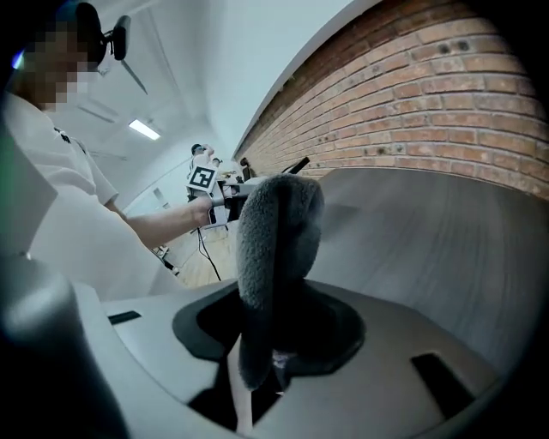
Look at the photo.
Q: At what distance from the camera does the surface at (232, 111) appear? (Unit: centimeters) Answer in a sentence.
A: The distance from the camera to the surface at (232, 111) is 146.4cm.
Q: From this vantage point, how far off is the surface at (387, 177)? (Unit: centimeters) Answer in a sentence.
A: The surface at (387, 177) appears at a camera distance of 45.3cm.
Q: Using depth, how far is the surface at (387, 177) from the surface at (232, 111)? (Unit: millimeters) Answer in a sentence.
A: Measured in 3D, the distance from the surface at (387, 177) to the surface at (232, 111) is 1946mm.
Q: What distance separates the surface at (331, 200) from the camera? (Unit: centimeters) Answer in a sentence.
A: The estimated depth of the surface at (331, 200) from the camera is 53.4cm.
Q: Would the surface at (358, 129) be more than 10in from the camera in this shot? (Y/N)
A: Y.
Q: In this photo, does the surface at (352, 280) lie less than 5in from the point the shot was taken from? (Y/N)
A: N.
